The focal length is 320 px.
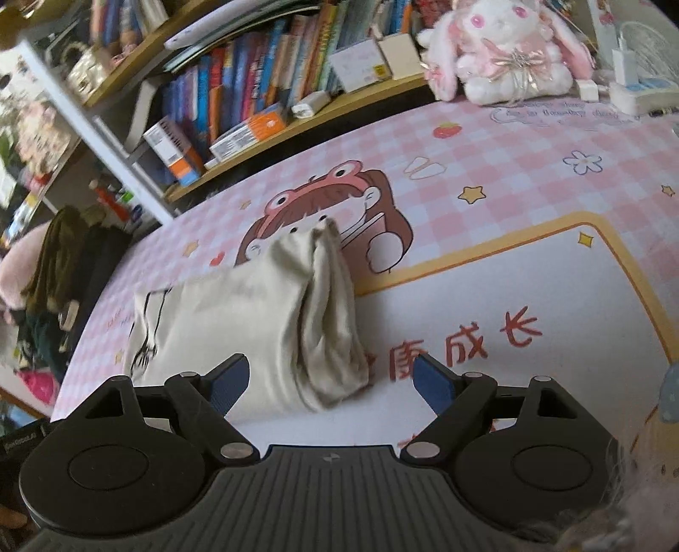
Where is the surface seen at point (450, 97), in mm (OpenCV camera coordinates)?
(157, -250, 374)

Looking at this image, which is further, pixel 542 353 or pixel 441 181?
pixel 441 181

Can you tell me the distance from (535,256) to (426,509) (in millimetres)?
205

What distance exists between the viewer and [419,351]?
193 mm

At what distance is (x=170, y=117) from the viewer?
19.62 inches

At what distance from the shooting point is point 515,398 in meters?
0.076

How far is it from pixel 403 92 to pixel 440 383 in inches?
19.67

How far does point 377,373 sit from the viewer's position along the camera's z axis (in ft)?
0.644

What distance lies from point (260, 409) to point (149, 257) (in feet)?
1.637

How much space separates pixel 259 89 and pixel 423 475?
59.9 cm

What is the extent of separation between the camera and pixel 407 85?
1.384 ft

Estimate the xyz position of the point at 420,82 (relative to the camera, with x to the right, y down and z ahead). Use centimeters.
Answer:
(12.7, -29.9, 41.3)

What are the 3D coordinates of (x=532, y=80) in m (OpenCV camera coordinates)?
(0.239, -0.241, 0.281)

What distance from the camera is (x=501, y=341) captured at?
171mm

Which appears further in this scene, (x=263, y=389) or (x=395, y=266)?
(x=395, y=266)

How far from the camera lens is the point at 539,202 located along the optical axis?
220 millimetres

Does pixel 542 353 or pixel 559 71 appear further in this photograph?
pixel 559 71

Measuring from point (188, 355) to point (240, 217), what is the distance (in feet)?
0.843

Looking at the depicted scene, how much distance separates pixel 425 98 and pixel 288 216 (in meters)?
0.305

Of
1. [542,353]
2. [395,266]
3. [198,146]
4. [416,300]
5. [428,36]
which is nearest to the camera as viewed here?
[542,353]

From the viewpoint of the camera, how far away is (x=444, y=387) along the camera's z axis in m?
0.098

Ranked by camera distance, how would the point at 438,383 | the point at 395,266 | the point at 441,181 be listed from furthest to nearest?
the point at 441,181
the point at 395,266
the point at 438,383

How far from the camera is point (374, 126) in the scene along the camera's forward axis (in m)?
0.439
